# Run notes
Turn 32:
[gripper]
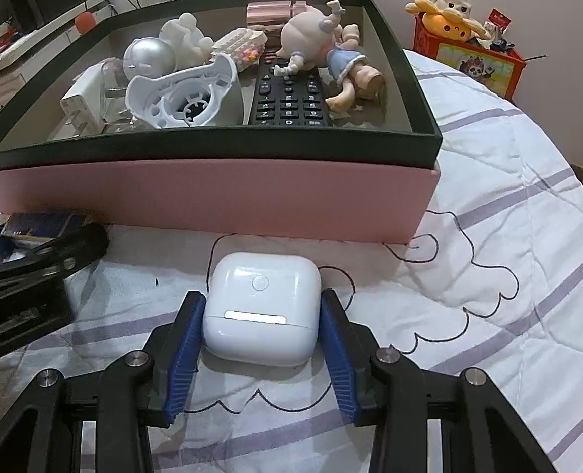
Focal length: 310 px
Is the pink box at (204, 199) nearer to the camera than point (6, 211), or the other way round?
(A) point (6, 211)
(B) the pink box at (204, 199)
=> B
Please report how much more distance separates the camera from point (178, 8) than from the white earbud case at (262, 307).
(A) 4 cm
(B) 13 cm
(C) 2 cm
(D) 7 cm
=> B
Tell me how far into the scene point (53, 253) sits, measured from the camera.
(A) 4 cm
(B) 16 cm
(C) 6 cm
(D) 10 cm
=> D
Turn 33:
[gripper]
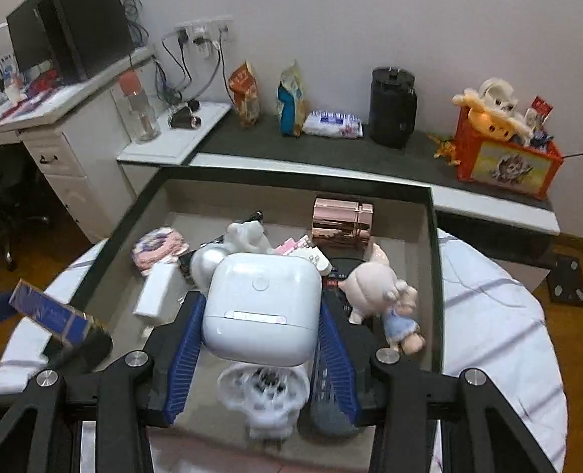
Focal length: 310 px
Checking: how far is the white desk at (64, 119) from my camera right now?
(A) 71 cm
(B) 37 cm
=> A
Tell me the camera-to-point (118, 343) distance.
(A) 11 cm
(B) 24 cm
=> B
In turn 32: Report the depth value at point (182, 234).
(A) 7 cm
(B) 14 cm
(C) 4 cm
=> B
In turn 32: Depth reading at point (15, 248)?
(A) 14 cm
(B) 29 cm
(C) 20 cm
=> A
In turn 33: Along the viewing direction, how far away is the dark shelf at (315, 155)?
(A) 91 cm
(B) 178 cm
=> A
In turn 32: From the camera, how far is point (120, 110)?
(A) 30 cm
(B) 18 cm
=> B
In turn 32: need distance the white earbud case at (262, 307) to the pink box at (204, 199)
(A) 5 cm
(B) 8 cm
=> A
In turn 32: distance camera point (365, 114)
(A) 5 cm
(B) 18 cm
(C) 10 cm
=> B
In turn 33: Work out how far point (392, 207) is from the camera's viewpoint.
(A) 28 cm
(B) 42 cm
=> A
